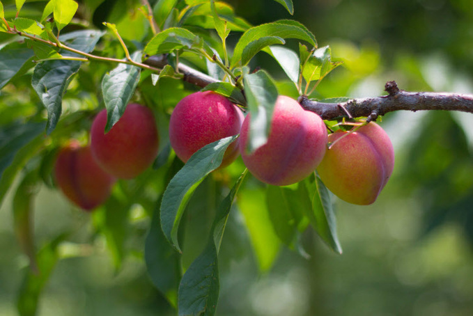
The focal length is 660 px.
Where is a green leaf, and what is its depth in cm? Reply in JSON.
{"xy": [189, 184], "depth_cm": 36.5}
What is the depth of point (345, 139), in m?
0.398
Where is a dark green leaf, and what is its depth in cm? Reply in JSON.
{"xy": [206, 267], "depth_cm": 39.8}
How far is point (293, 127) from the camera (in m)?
0.368
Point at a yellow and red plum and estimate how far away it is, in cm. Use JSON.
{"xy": [286, 145], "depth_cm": 36.9}
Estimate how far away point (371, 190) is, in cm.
40.0
